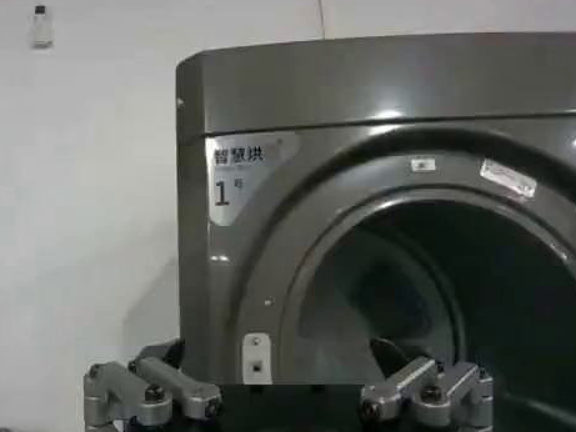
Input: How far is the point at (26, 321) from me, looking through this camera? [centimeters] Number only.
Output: 30.6
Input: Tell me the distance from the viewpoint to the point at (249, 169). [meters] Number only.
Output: 0.205
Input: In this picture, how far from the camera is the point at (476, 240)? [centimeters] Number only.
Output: 22.3
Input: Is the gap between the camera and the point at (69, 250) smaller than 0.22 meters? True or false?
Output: false
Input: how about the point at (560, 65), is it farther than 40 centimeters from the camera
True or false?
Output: false
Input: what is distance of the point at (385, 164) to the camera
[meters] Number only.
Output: 0.217
